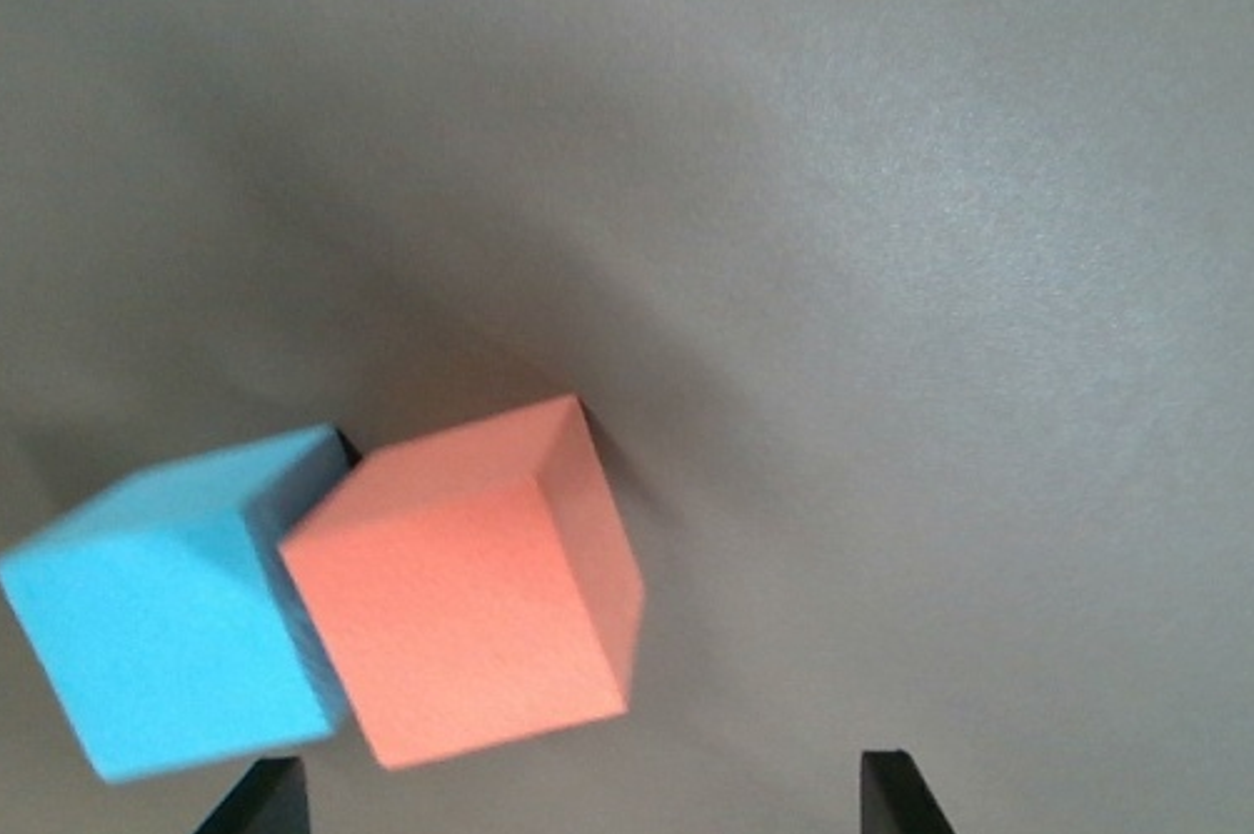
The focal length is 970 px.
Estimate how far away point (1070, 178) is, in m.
0.233
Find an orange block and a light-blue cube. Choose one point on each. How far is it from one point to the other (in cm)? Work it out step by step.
Orange block: pixel (463, 573), depth ≈ 20.6 cm
Light-blue cube: pixel (158, 610), depth ≈ 21.2 cm
Difference in the image plane ≈ 7.0 cm
Depth difference = 21.2 - 20.6 = 0.6 cm
Straight-line distance = √(difference in the image plane² + depth difference²) = √(7.0² + 0.6²) = 7.0 cm
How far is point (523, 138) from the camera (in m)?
0.237
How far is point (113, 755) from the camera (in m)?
0.224
